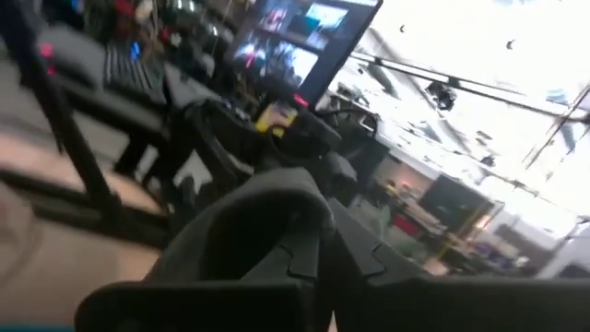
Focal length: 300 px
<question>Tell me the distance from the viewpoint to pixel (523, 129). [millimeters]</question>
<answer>about 3663 mm</answer>
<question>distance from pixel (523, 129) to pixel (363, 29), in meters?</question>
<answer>about 3.938 m</answer>
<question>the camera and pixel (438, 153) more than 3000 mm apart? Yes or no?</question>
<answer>yes</answer>
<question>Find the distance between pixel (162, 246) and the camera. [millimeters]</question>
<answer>about 454 mm</answer>
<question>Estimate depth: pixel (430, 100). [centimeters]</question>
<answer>about 449.9 cm</answer>
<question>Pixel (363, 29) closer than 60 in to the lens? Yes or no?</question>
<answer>yes</answer>
